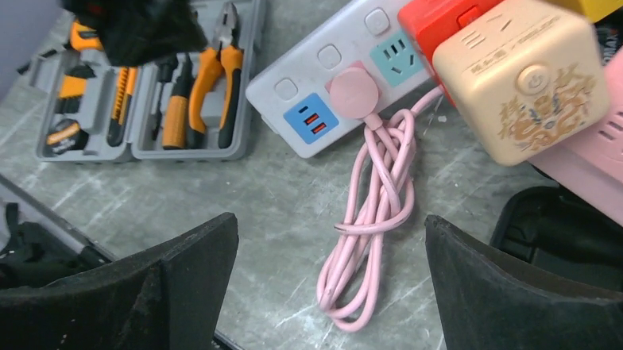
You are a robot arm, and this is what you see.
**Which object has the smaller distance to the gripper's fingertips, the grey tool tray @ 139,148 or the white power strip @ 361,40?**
white power strip

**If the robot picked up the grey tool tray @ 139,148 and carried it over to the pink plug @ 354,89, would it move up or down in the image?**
up

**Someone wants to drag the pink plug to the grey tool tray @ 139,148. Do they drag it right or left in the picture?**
left

